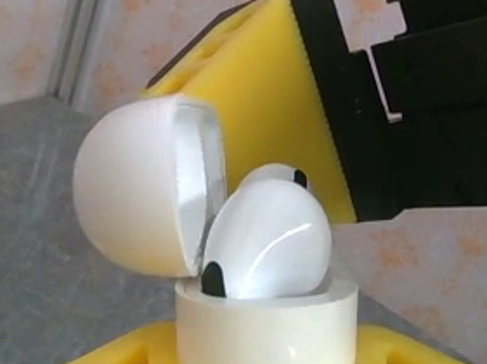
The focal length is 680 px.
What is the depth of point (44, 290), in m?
0.563
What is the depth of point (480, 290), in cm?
71.9
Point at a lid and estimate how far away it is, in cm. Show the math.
Position in the image: (149, 165)
Endpoints: (149, 99), (149, 274)
Size in the image = 274 - 99 = 175 px
Real size ≈ 2.0 cm
Distance = focal length × real size / size in the image = 680 × 2.0 / 175 = 7.8 cm
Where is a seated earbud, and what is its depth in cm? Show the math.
Position in the image: (269, 243)
Endpoints: (208, 234), (330, 234)
Size in the image = 330 - 208 = 122 px
Real size ≈ 1.4 cm
Distance = focal length × real size / size in the image = 680 × 1.4 / 122 = 7.8 cm
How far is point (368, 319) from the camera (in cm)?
68.4
